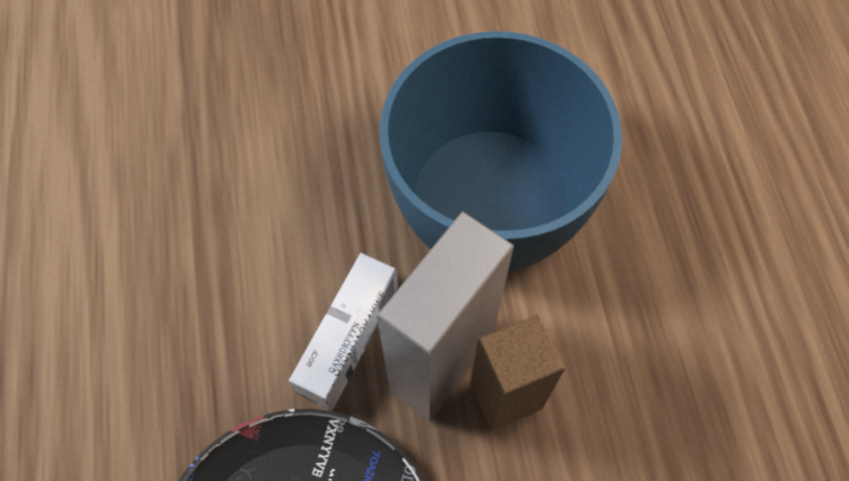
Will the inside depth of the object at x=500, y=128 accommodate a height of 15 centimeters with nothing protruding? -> no
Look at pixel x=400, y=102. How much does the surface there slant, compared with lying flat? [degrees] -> 88 deg
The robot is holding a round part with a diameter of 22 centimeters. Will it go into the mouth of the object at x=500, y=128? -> no
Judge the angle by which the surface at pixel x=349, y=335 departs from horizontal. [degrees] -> 0 deg
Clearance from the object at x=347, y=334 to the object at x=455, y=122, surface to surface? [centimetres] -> 2 centimeters
